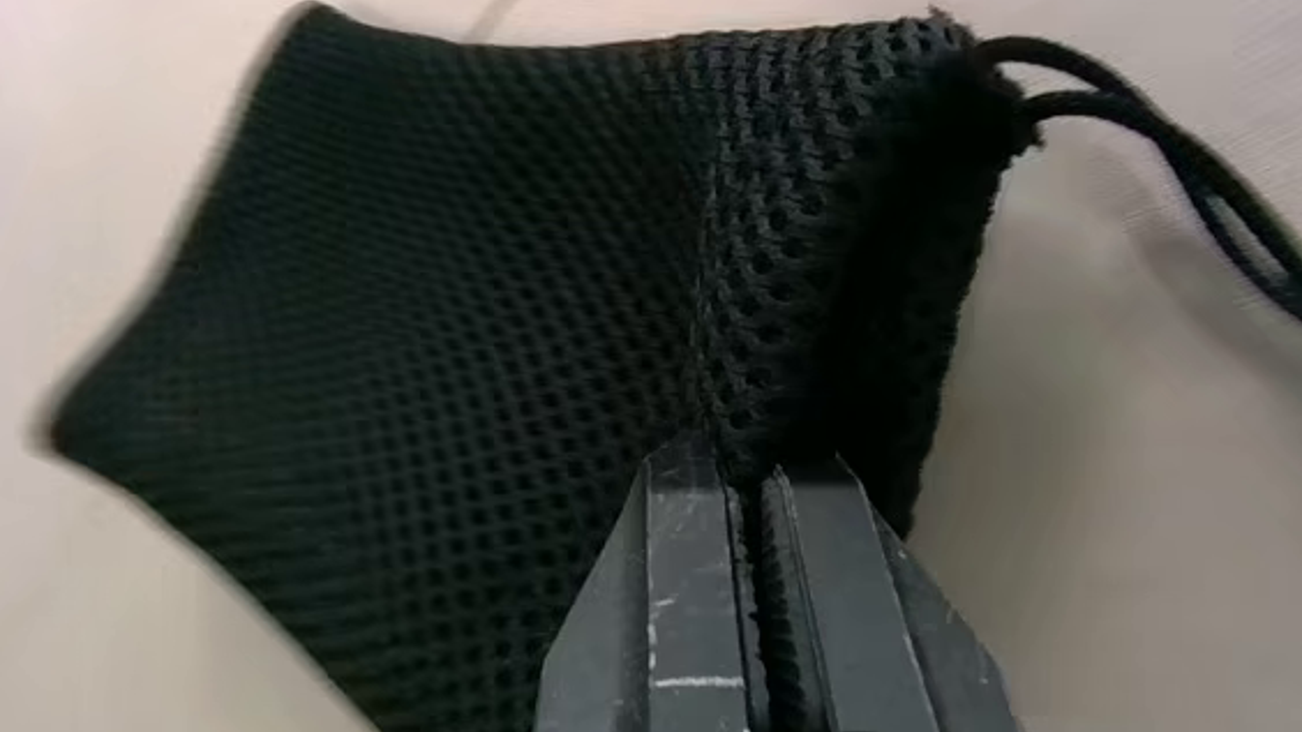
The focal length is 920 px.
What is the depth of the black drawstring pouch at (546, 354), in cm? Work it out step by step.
Actual size ≈ 12.9 cm
Endpoints: (205, 548), (1077, 55)
Size in pixels = √((1077 − 205)² + (548 − 55)²) = 1002 px
Distance = focal length × actual size ÷ size in pixels = 920 × 12.9 ÷ 1002 = 11.8 cm
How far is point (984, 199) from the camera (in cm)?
8.8
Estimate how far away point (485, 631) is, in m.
0.107
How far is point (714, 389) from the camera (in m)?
0.088
